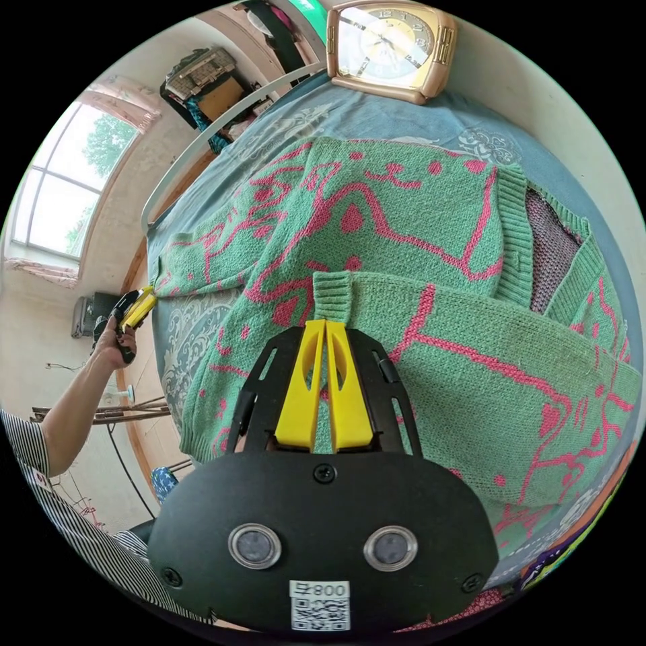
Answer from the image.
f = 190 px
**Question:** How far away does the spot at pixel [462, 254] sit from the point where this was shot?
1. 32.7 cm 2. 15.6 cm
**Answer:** 2. 15.6 cm

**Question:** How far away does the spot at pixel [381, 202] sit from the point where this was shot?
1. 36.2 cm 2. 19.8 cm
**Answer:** 2. 19.8 cm

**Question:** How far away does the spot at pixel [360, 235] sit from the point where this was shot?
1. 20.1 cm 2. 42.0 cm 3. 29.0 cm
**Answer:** 1. 20.1 cm

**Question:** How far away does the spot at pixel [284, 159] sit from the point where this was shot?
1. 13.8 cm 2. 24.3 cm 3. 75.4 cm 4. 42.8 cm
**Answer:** 2. 24.3 cm

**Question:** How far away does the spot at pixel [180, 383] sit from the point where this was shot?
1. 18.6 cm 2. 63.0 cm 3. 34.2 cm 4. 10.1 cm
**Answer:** 3. 34.2 cm

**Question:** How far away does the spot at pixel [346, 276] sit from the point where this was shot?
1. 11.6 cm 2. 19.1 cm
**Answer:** 2. 19.1 cm

